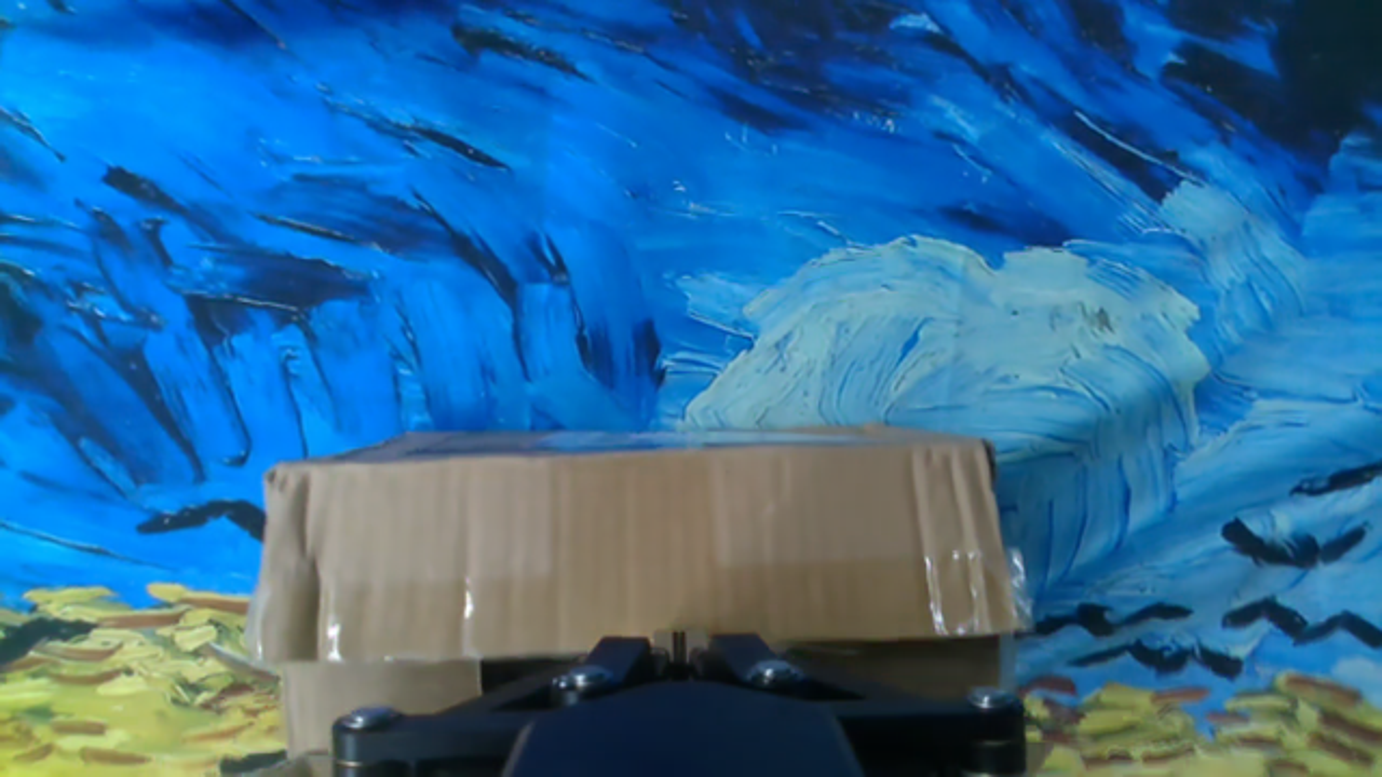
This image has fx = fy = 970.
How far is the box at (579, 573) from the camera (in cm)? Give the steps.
True size ≈ 20.7 cm
Endpoints: (254, 602), (1000, 537)
Apparent size = sqrt((1000 - 254)^2 + (602 - 537)^2) = 749 px
Distance = focal length * true size / apparent size = 970 * 20.7 / 749 = 26.8 cm
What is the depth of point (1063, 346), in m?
0.427
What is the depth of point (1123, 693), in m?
0.425
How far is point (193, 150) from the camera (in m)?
0.420
